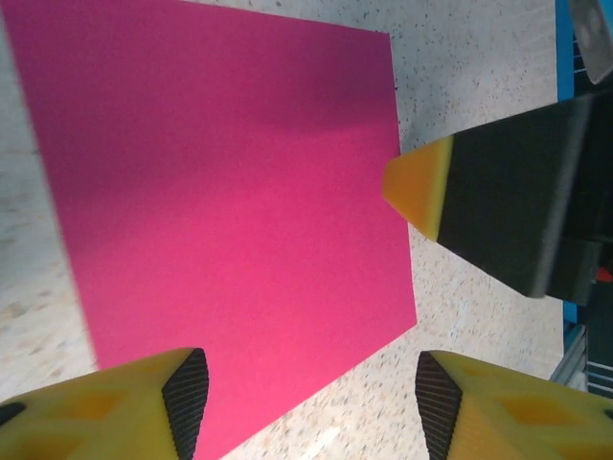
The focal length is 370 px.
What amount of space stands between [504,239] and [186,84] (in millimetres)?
127

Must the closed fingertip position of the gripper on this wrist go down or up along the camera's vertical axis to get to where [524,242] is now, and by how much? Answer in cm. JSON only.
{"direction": "up", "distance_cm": 3.0}

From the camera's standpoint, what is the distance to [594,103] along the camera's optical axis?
0.344 ft

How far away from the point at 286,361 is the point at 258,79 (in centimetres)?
13.6

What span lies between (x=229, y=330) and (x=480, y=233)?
0.109 metres

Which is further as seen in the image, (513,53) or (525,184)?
(513,53)

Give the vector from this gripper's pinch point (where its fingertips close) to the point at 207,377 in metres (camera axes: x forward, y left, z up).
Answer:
(0.001, 0.026, -0.003)

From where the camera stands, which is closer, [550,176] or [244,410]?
[550,176]

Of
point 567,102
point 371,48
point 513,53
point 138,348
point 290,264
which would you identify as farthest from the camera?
point 513,53

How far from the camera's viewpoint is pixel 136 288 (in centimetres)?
13.7

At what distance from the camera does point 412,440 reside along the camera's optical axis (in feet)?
0.871

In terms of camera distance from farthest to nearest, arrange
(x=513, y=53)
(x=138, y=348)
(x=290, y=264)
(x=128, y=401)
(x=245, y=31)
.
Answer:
(x=513, y=53), (x=290, y=264), (x=245, y=31), (x=138, y=348), (x=128, y=401)

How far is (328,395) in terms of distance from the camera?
0.678ft

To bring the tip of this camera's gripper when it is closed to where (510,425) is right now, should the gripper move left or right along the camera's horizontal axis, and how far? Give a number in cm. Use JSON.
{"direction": "right", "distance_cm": 3.0}

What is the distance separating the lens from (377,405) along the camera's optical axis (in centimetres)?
23.7

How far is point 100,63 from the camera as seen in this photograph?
0.126 metres

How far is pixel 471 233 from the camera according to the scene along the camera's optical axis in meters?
0.120

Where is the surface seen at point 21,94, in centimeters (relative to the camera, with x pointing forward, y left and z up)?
(11.2, 8.7, 4.1)

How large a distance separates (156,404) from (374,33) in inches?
8.67

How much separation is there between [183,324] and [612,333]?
633 mm

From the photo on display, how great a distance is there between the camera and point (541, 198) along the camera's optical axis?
0.355 ft

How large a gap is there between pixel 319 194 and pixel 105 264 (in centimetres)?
10.5

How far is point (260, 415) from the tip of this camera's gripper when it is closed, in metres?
0.103

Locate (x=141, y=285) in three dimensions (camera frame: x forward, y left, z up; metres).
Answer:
(0.138, 0.062, -0.021)

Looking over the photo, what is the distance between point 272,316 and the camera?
0.587 feet

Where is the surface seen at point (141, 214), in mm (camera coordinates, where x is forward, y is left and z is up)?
(137, 61, 6)

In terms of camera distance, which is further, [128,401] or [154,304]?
[154,304]
